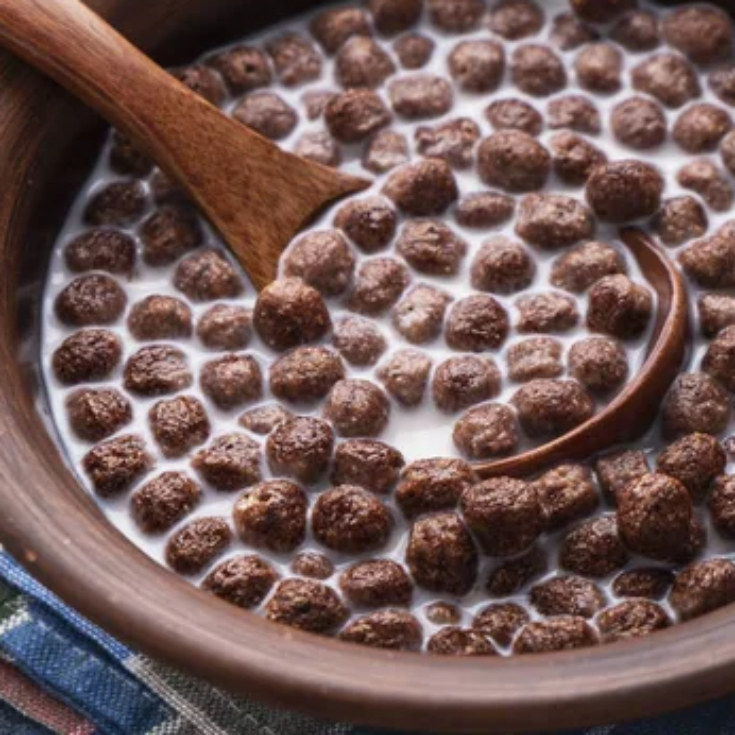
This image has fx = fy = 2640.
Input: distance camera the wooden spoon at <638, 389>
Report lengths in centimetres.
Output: approximately 40.0 cm
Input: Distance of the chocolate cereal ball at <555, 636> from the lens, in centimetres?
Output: approximately 37.6 cm
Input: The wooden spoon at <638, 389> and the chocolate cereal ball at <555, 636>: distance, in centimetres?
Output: approximately 4.2 cm
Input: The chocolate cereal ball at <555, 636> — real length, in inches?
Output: approximately 0.5 in
